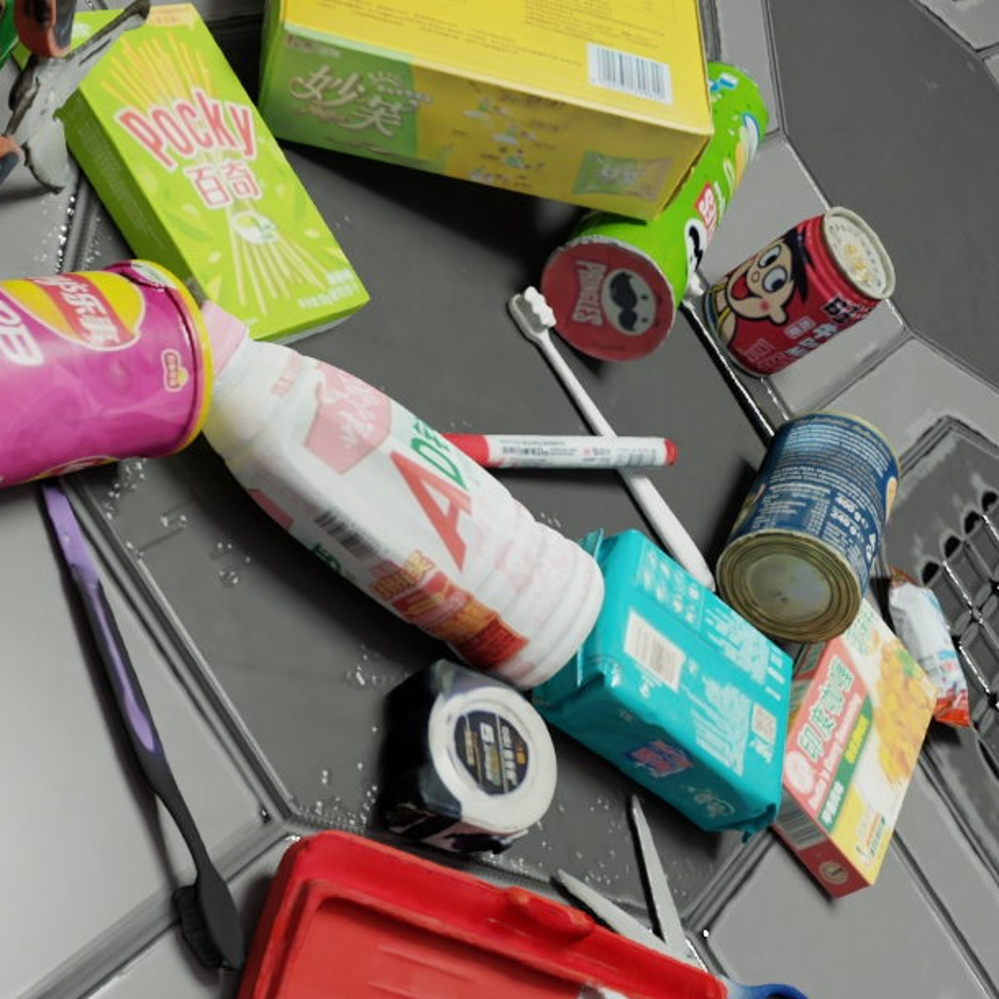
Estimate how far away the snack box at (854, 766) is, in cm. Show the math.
Opposite edges: (873, 606), (831, 896)
Real size parallel to the image plane ≈ 15.1 cm
Size in pixels = √((873 − 831)² + (896 − 606)²) = 293 px
Focal length ≈ 1510 px
Distance from the camera = focal length × real size / size in pixels = 1510 × 15.1 / 293 = 77.8 cm
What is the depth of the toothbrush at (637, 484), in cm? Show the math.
Opposite edges: (522, 290), (710, 589)
Real size parallel to the image plane ≈ 17.8 cm
Size in pixels = √((710 − 522)² + (589 − 290)²) = 353 px
Distance from the camera = focal length × real size / size in pixels = 1510 × 17.8 / 353 = 76.1 cm
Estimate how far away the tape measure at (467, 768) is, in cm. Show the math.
Opposite edges: (460, 665), (460, 854)
Real size parallel to the image plane ≈ 7.4 cm
Size in pixels = 854 − 665 = 189 px
Distance from the camera = focal length × real size / size in pixels = 1510 × 7.4 / 189 = 59.1 cm
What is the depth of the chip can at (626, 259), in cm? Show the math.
Opposite edges: (763, 102), (566, 341)
Real size parallel to the image plane ≈ 17.4 cm
Size in pixels = √((763 − 566)² + (341 − 102)²) = 310 px
Distance from the camera = focal length × real size / size in pixels = 1510 × 17.4 / 310 = 84.8 cm
